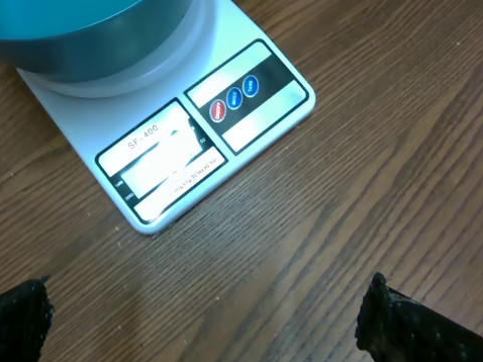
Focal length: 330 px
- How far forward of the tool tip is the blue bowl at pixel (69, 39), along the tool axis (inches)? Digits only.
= 3.4
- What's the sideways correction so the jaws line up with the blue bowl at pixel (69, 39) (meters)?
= left: 0.062
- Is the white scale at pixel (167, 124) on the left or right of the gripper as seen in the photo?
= left
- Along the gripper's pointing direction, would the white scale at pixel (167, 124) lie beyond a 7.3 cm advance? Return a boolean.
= true
